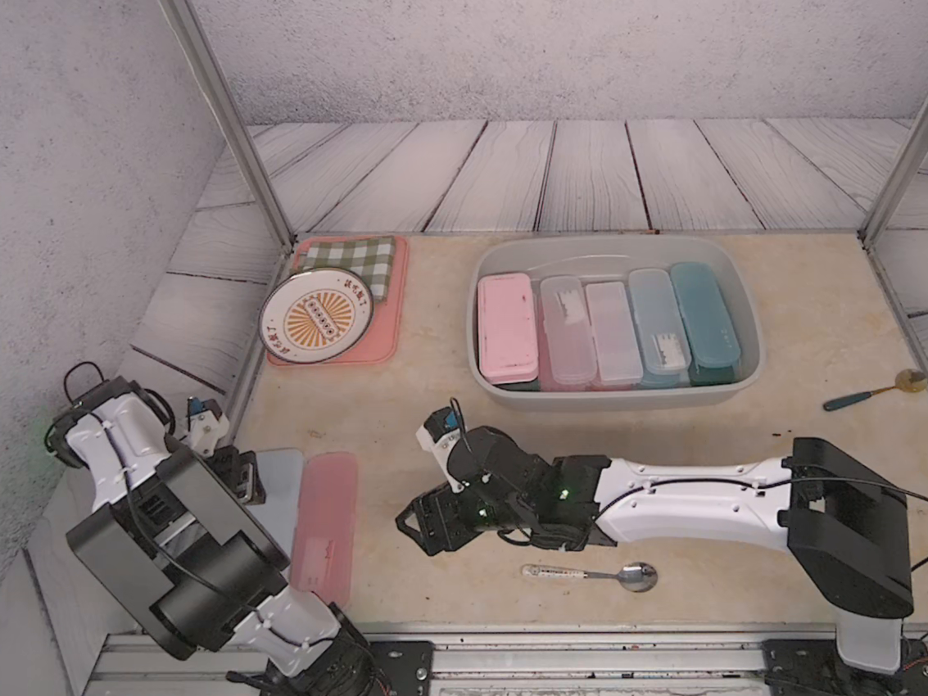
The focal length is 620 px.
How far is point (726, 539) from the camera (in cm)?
51.6
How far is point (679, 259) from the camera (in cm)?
113.2
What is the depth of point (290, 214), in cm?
123.3
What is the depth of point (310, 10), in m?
0.93
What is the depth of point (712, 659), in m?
0.77
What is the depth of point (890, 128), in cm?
108.7
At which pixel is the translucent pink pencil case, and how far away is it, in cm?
(619, 362), 99.3 cm
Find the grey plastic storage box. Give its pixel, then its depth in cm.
(596, 260), 114.0 cm
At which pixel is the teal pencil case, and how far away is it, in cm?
(712, 350), 101.1 cm
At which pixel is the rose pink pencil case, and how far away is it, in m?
(324, 540), 0.836 m
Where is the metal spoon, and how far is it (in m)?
(635, 575), 0.806 m
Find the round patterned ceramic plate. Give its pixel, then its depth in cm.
(312, 314), 108.8 cm
